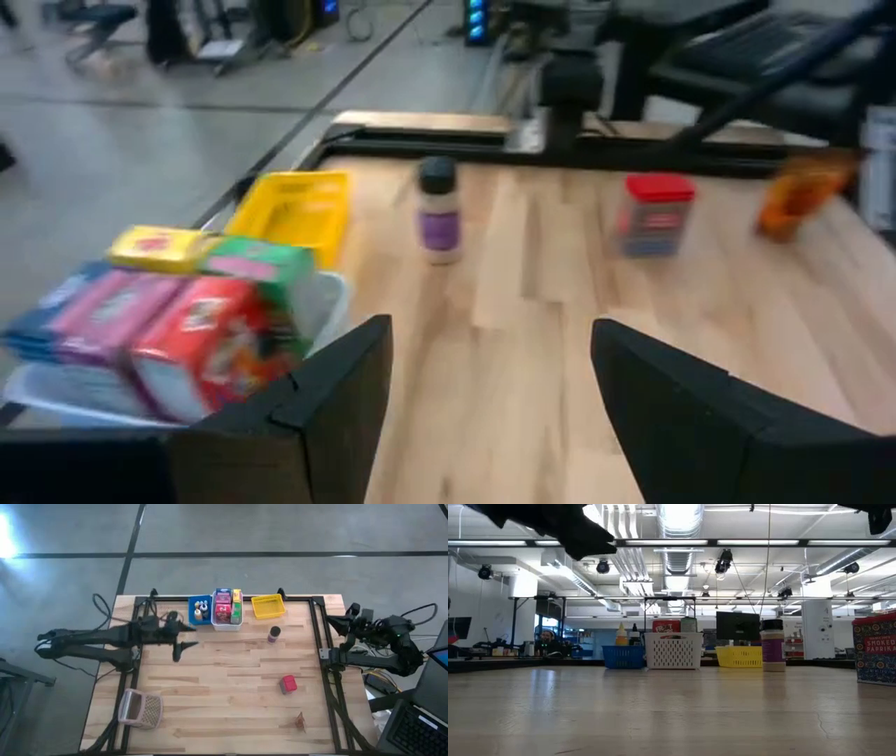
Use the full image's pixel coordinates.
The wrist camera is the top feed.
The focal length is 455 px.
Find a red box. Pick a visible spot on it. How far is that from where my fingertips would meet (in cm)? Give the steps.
Where the fingertips would meet: at (494, 336), depth ≈ 11.0 cm
Red box: at (656, 212), depth ≈ 47.0 cm
Ahead = object depth − fingertip depth = 47.0 − 11.0 = 36.0 cm
Right of the fingertips ≈ 20.2 cm
Down from the fingertips ≈ -6.5 cm
Distance = √(ahead² + right² + down²) = √(36.0² + 20.2² + (-6.5)²) = 41.8 cm
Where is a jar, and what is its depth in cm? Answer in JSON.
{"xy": [437, 210], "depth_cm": 46.0}
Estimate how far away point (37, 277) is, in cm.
181.0
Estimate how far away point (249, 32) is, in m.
4.013
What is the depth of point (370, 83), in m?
3.429
